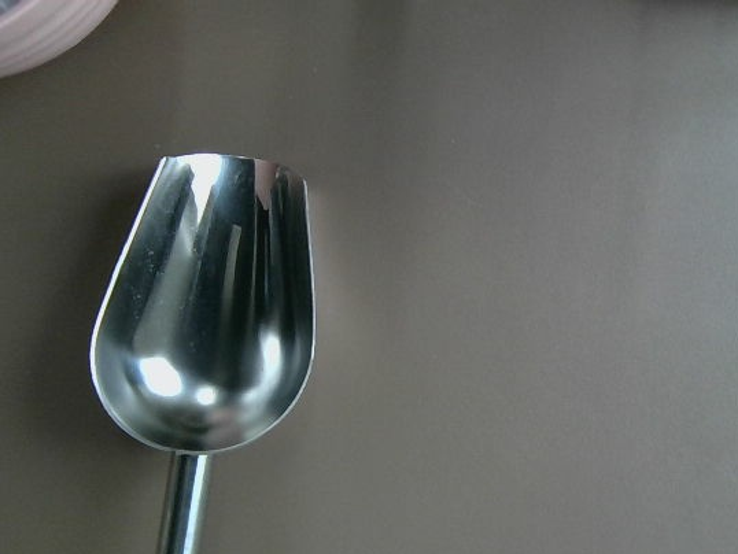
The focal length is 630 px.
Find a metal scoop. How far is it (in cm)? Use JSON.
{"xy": [207, 343], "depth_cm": 30.4}
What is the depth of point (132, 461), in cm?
32.2
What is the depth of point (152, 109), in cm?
31.9
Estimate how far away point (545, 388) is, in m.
0.34
